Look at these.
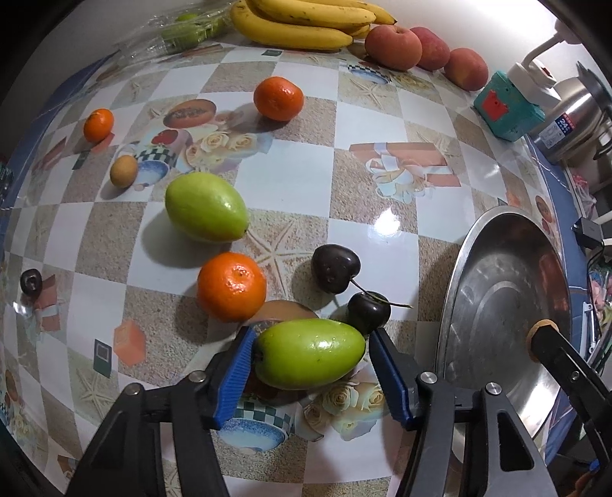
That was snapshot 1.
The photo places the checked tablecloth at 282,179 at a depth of six inches.
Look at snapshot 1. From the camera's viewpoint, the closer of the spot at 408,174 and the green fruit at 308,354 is the green fruit at 308,354.
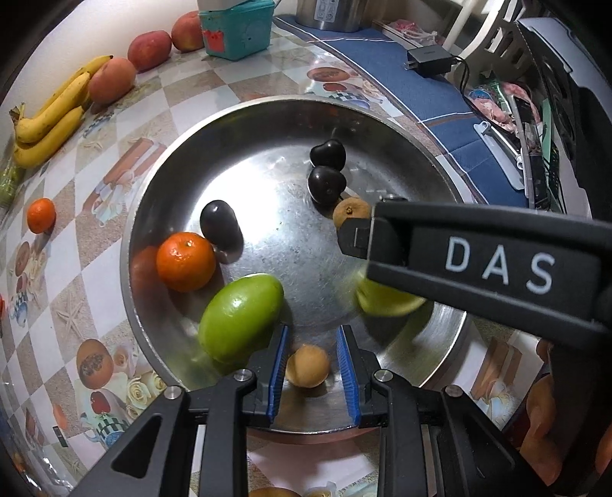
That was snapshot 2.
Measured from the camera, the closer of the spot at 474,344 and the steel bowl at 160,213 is the steel bowl at 160,213.
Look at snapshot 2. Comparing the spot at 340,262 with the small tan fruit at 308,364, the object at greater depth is the spot at 340,262.
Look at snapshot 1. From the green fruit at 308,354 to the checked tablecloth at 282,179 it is four inches.
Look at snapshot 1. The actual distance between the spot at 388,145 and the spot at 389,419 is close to eight inches.
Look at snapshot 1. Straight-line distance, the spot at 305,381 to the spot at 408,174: six inches.
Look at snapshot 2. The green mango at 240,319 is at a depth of four inches.
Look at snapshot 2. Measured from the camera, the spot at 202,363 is five inches away.
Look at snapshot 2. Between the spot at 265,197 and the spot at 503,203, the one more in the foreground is the spot at 265,197.
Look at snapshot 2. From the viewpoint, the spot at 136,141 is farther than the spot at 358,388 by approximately three inches.
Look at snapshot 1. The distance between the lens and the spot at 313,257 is five inches.
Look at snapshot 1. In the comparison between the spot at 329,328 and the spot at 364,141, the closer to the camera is the spot at 329,328.
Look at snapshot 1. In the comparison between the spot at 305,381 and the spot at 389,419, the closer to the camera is the spot at 305,381.
